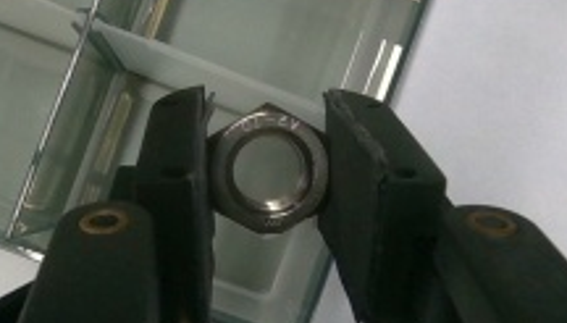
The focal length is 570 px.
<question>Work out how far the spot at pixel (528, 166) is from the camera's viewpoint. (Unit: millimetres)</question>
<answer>169</answer>
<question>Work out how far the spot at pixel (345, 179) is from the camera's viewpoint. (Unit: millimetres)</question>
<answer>98</answer>
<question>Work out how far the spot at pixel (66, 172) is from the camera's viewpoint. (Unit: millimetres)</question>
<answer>148</answer>
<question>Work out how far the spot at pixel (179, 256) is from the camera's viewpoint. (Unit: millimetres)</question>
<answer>85</answer>
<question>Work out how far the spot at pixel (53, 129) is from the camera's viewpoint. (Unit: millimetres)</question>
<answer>116</answer>
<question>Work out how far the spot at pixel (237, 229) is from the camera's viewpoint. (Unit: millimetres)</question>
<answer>158</answer>
